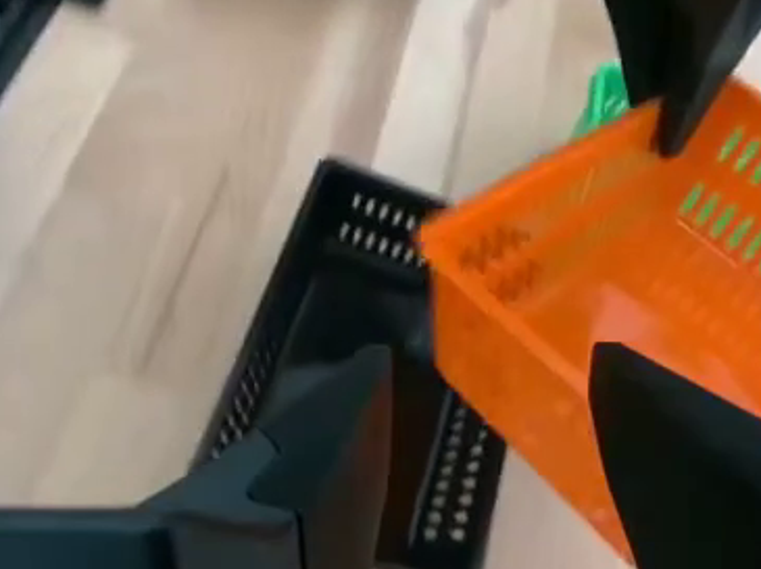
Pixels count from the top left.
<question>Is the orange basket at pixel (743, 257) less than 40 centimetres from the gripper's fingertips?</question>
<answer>yep</answer>
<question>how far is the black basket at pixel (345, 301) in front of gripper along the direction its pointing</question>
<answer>about 20 centimetres</answer>
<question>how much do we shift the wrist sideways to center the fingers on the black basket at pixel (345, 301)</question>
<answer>5 centimetres to the left</answer>
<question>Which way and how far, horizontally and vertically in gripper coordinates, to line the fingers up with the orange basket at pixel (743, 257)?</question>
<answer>11 centimetres to the right, then 3 centimetres down</answer>
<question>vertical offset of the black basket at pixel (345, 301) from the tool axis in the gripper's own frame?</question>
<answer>8 centimetres down</answer>
